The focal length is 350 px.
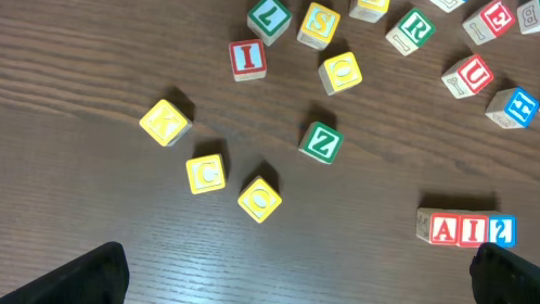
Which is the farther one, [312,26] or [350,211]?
[350,211]

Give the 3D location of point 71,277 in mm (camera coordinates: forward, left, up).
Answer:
(79, 42, -27)

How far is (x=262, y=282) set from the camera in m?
0.349

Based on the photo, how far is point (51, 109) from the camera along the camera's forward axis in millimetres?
336

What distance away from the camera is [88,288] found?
85mm

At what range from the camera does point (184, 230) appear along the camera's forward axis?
1.129 ft

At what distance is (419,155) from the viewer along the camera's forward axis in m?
0.356

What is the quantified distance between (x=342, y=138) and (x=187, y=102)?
151mm

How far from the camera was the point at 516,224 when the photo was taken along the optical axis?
364mm

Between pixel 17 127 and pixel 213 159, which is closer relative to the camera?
pixel 213 159

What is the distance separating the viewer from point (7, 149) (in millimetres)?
334

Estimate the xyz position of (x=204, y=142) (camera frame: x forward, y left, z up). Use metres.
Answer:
(0.344, 0.062, 0.009)

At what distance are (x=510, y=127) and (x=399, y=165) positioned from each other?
4.88 inches

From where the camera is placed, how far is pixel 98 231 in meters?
0.340

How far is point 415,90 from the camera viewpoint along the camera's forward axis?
1.163 feet

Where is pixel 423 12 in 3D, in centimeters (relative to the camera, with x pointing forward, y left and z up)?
(35.4, -16.2, 14.7)

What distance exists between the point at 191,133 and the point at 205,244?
0.108 metres

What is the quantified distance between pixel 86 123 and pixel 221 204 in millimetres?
146

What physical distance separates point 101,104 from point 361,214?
27.2 cm

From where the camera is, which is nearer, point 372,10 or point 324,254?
point 372,10

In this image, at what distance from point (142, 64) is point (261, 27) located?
0.391 feet
